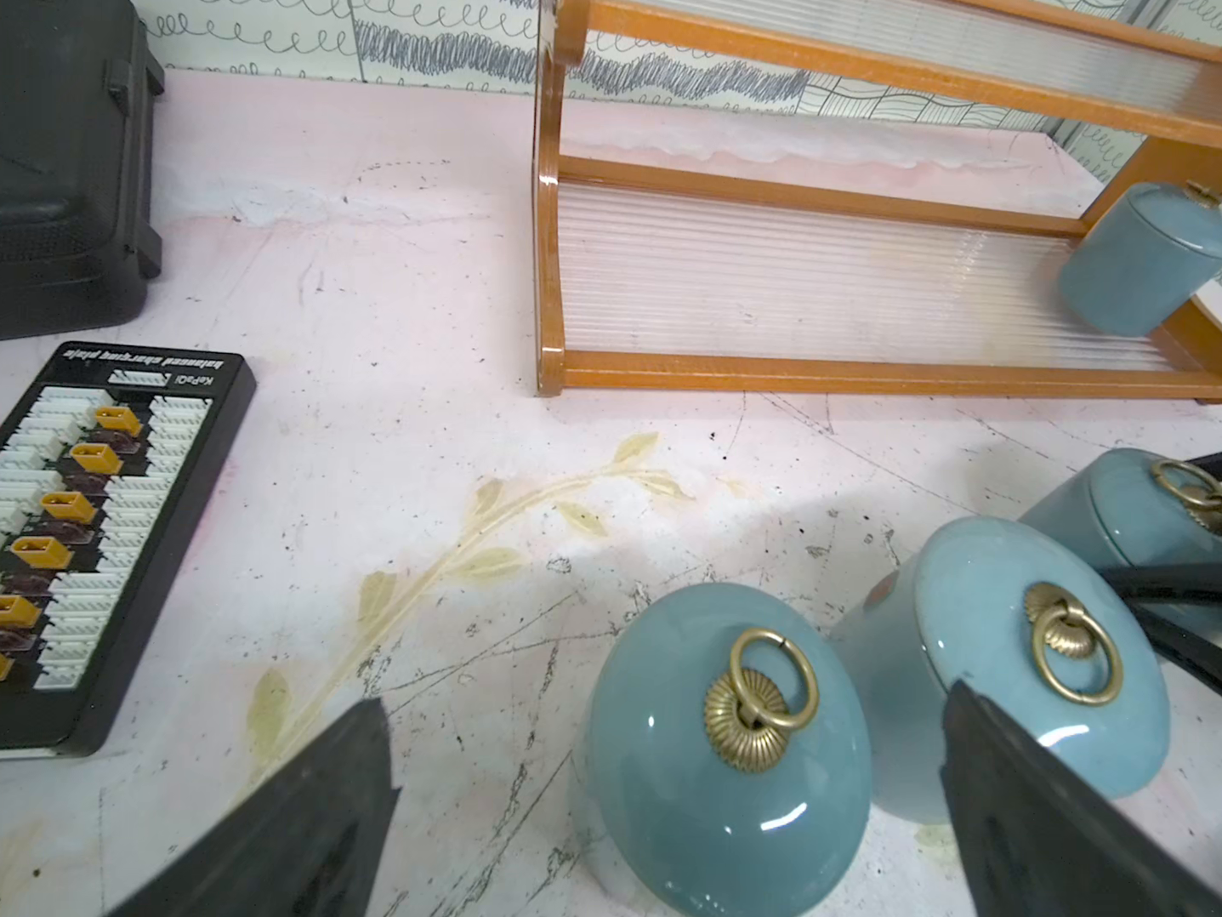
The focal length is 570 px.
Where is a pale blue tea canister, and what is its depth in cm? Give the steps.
Position in the image: (718, 760)
Edge pixels: (584, 725), (870, 785)
Span in the image = sqrt((870 - 584)**2 + (785 - 725)**2) = 292 px
Real span ~ 7.4 cm
Distance from the camera = focal length * real span / span in the image = 570 * 7.4 / 292 = 14.4 cm
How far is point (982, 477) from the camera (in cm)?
33.1
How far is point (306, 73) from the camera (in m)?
0.443
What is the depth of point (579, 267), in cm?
35.7
